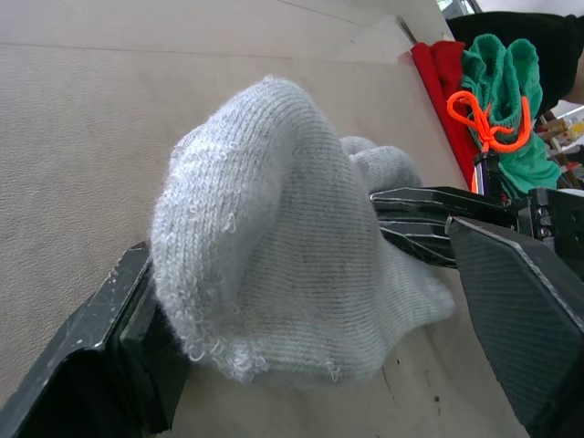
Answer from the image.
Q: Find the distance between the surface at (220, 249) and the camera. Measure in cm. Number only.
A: 6.1
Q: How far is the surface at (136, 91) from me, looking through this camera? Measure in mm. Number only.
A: 121
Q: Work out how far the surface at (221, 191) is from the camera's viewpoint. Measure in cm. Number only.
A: 6.1
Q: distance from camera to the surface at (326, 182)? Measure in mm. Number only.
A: 89
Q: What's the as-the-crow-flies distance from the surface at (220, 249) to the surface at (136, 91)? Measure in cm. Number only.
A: 8.8
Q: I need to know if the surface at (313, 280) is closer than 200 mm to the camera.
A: yes
